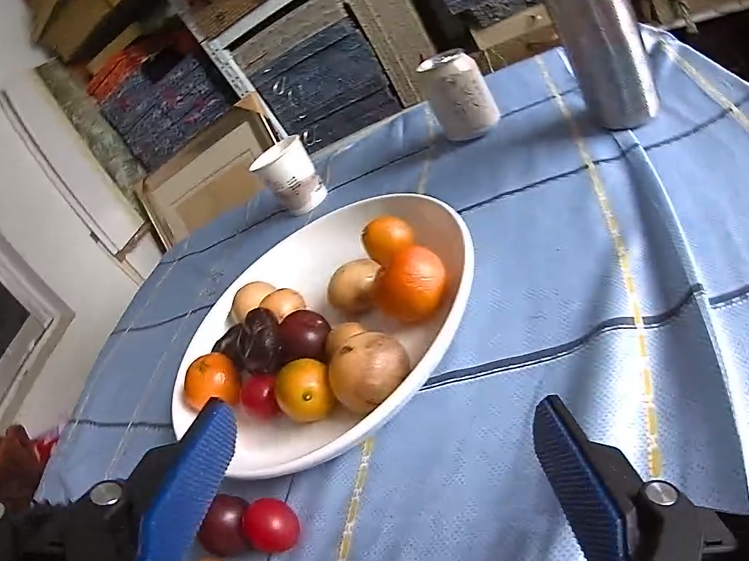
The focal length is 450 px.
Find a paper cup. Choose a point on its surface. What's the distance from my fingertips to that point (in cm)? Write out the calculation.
Where the fingertips would meet: at (390, 407), depth ≈ 12.9 cm
Paper cup: at (284, 166), depth ≈ 51.2 cm
Forward = object depth - fingertip depth = 51.2 - 12.9 = 38.3 cm
Right of the fingertips ≈ -12.3 cm
Down from the fingertips ≈ -17.5 cm
Straight-line distance = √(forward² + right² + down²) = √(38.3² + (-12.3)² + (-17.5)²) = 43.9 cm
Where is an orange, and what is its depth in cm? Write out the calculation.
Pixel: (410, 288)
Edge pixels: (395, 317), (429, 250)
Size in the image = √((429 - 395)² + (317 - 250)²) = 75 px
Real size ≈ 4.6 cm
Distance from the camera = focal length × real size / size in the image = 450 × 4.6 / 75 = 27.6 cm
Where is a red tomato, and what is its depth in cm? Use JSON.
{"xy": [268, 521], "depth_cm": 20.7}
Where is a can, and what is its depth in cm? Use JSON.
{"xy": [458, 94], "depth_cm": 42.2}
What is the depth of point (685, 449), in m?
0.147
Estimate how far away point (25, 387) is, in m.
1.041
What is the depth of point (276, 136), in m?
1.329
